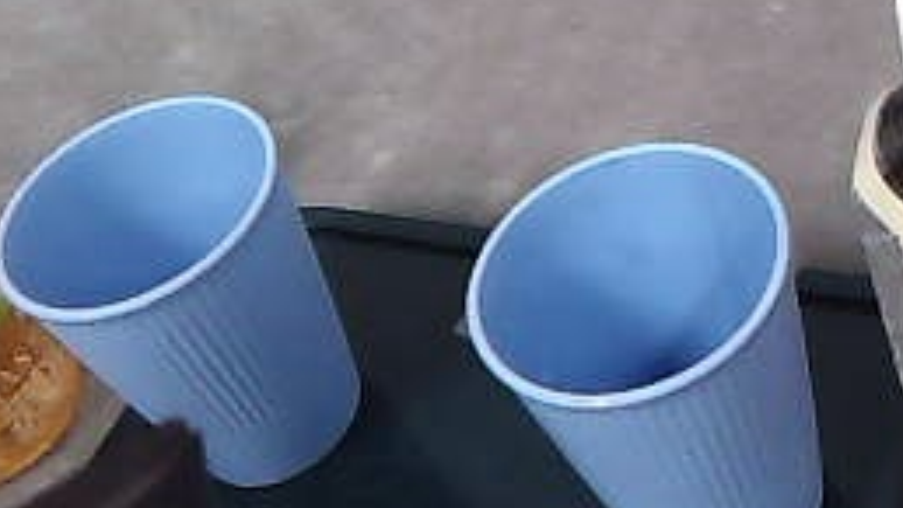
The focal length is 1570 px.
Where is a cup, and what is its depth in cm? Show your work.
Location: (152, 239)
Opposite edges: (62, 143), (356, 402)
Span in pixels = √((356 − 62)² + (402 − 143)²) = 392 px
Actual span ≈ 12.1 cm
Distance = focal length × actual span / span in pixels = 1570 × 12.1 / 392 = 48.5 cm
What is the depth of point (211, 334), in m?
0.440
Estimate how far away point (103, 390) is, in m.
0.546
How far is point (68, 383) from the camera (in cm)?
53.5
